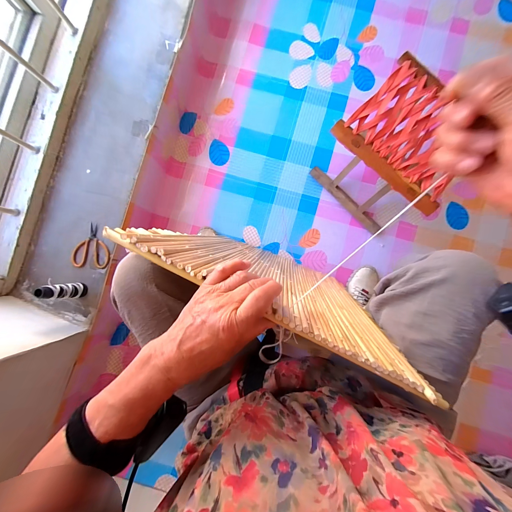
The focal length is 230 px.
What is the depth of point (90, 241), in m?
0.606
